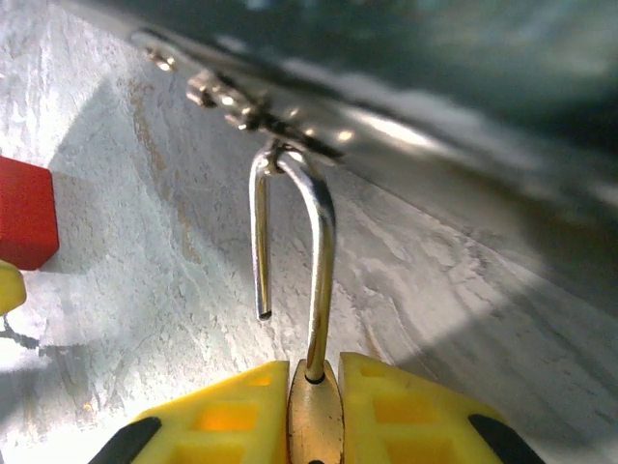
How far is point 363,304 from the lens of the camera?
0.368ft

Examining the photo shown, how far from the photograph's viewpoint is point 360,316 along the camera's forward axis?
0.368ft

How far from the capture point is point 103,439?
0.166 meters

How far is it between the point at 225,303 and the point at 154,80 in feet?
0.427

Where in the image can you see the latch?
(233, 101)

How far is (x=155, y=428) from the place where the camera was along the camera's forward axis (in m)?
0.060

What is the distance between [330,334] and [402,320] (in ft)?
0.076

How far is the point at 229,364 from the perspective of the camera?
0.135 meters

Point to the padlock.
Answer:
(316, 429)

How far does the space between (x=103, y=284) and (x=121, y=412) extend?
6.1 centimetres

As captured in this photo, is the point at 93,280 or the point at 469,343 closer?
the point at 469,343

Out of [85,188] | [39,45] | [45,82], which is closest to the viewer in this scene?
[85,188]

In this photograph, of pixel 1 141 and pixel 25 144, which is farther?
pixel 1 141

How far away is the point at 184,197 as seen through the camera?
16.6 centimetres

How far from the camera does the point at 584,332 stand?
8.3 centimetres

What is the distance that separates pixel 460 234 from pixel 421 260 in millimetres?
13

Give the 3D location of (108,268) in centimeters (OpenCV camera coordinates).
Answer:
(-10.1, 1.8, 18.8)

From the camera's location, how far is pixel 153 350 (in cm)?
15.9

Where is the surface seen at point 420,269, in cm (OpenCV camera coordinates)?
(3.1, 1.0, 10.5)
